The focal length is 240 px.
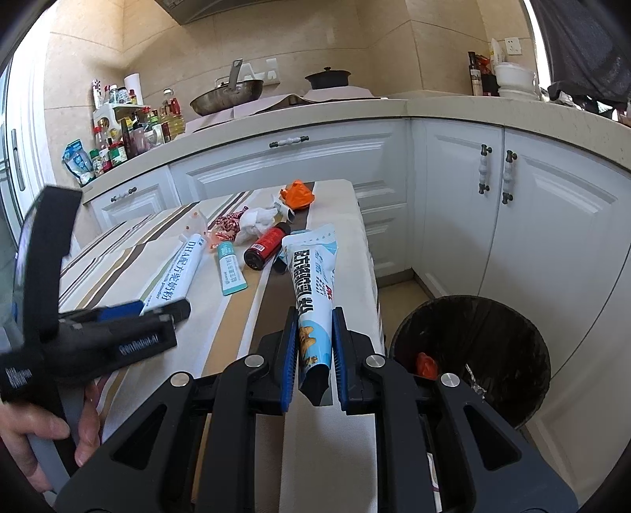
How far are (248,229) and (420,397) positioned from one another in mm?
247

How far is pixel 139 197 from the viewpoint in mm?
643

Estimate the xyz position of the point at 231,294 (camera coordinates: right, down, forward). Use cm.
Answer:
(-7.7, 3.6, 20.9)

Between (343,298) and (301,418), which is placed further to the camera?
(343,298)

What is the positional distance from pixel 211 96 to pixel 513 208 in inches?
39.16

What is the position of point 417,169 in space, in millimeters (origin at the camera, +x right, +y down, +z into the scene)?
(351, -296, 761)

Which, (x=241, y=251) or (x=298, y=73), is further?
(x=298, y=73)

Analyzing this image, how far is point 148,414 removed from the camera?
47mm

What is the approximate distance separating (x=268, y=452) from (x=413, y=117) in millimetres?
868

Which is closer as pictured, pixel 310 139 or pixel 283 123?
pixel 283 123

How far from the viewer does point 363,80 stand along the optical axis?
1045 millimetres

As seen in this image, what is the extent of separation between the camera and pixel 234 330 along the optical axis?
170 millimetres

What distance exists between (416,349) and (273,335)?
38.4 cm

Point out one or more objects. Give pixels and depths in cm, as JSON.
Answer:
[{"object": "black-lined trash bin", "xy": [473, 355], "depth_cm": 36.8}, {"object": "striped counter", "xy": [236, 315], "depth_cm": 18.4}, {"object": "blue-and-white printed sachet", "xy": [311, 284], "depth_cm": 12.1}]

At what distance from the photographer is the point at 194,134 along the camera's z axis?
0.589 m

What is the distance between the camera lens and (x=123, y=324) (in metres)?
0.093

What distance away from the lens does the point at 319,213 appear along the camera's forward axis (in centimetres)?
33.7

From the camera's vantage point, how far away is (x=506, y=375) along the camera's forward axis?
0.967ft
